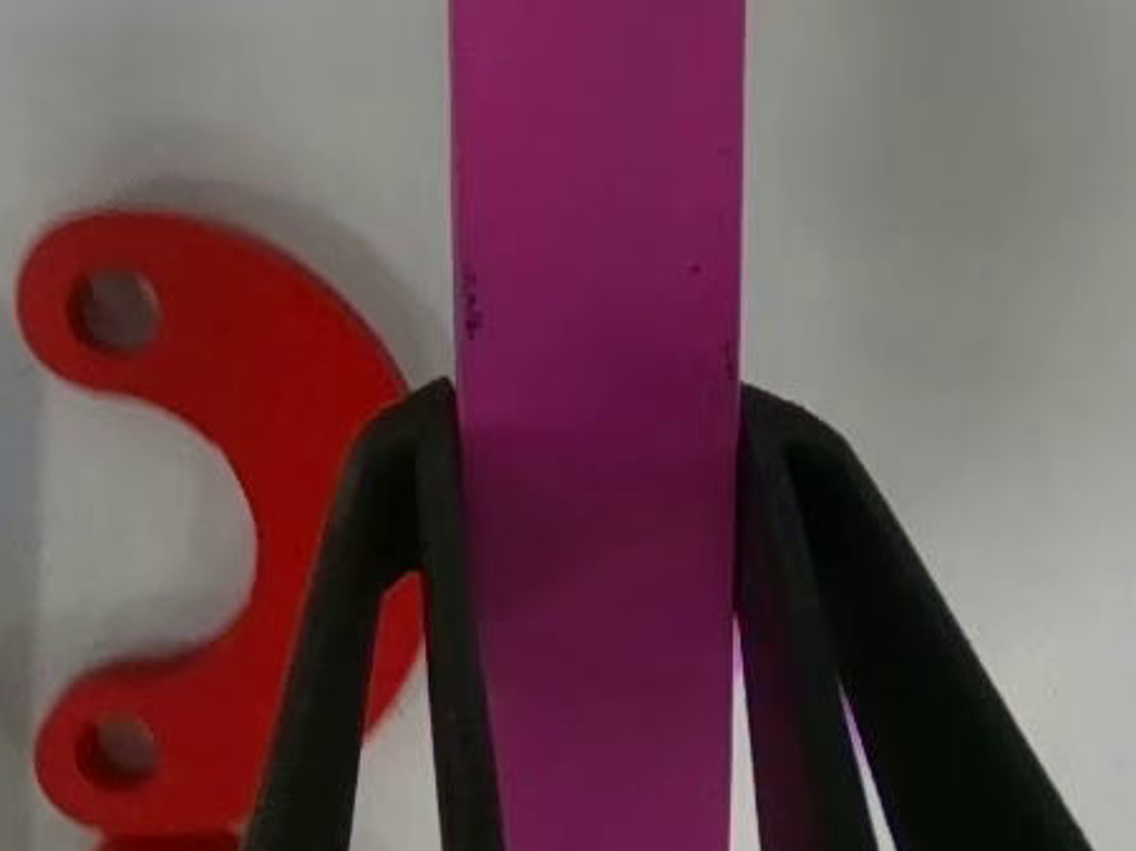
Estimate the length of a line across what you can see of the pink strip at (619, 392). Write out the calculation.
True size: about 2.0 cm
Edges: (459, 392), (739, 392)
Apparent size = 739 - 459 = 280 px
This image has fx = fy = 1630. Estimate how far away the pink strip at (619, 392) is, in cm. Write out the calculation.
Depth = focal length * true size / apparent size = 1630 * 2.0 / 280 = 11.6 cm
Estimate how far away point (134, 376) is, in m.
0.172
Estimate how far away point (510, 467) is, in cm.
11.8
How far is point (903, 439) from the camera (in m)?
0.181
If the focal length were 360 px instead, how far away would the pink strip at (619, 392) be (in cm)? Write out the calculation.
Depth = focal length * true size / apparent size = 360 * 2.0 / 280 = 2.6 cm
